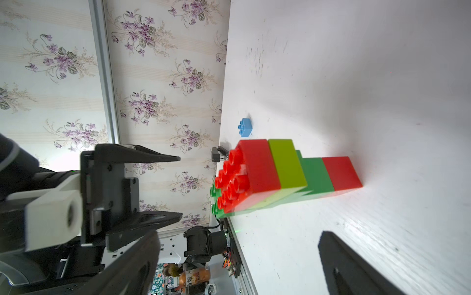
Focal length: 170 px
the green brick located at (288, 167) forward offset from the gripper tips along the gripper's pointing direction: 3 cm
the small blue brick located at (244, 127) from gripper fingertips: 31 cm
the green brick located at (288, 167) in-plane TCP correction: 3 cm to the right, 3 cm up
